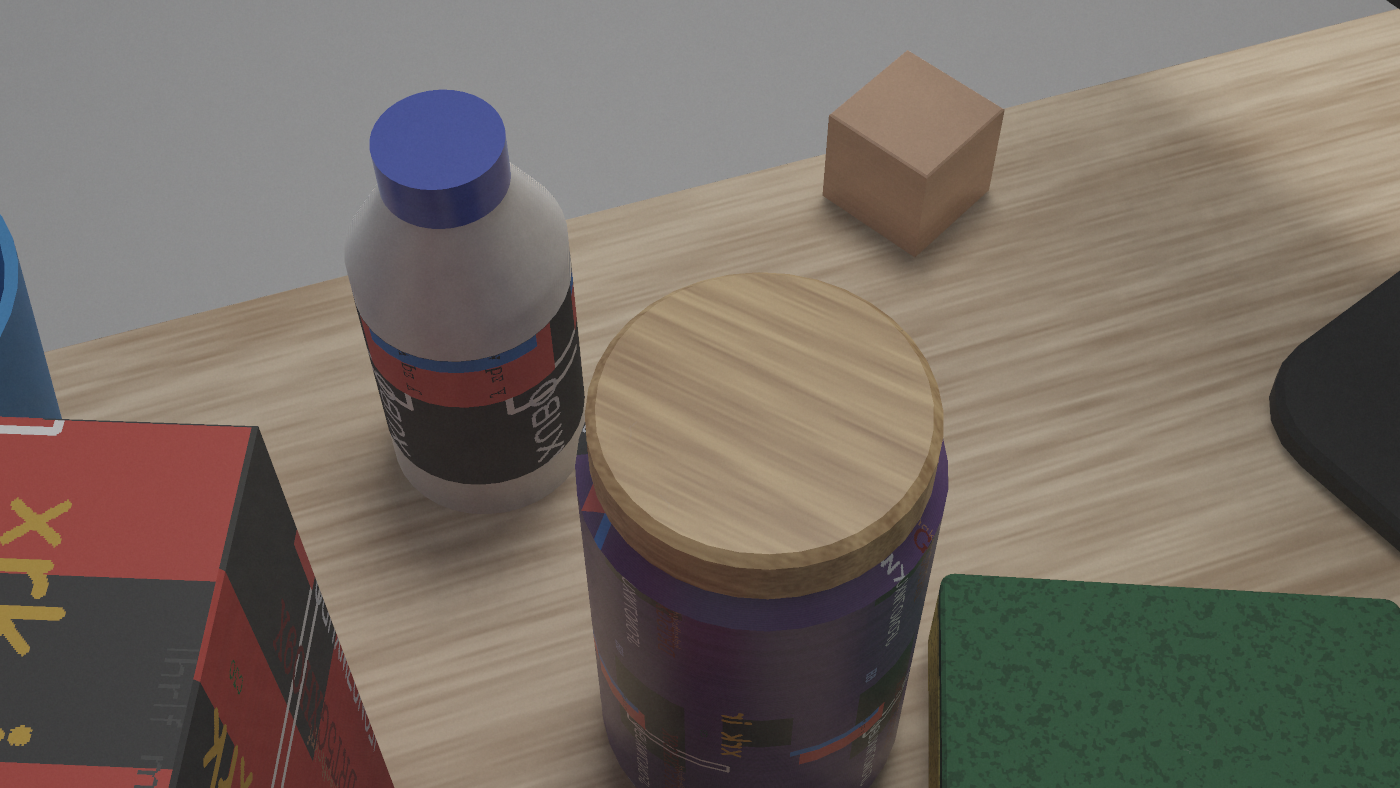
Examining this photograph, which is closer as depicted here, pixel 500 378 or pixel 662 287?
pixel 500 378

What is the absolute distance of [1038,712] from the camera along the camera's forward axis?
0.401 m

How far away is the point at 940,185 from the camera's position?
0.500m

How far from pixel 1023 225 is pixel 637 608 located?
0.773ft

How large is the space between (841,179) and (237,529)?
0.924 ft

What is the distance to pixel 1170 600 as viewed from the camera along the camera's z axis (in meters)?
0.418

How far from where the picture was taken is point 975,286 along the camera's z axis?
0.512m

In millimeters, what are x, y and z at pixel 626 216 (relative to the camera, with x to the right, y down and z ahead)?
(-22, -53, 528)

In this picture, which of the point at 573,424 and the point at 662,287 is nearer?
the point at 573,424

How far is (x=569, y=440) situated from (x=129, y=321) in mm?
1014

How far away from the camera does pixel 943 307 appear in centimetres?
50.8

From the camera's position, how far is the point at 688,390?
1.088ft

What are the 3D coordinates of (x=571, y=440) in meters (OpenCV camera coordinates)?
(-0.034, 0.012, 0.466)

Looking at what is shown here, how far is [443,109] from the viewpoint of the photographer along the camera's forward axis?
0.394 metres

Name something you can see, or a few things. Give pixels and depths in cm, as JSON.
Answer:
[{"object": "bottle", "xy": [467, 308], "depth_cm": 40.1}, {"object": "cube", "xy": [911, 152], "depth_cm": 49.4}]

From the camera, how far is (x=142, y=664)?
10.25 inches

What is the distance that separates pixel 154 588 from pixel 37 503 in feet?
0.085

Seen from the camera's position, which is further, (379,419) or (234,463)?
(379,419)
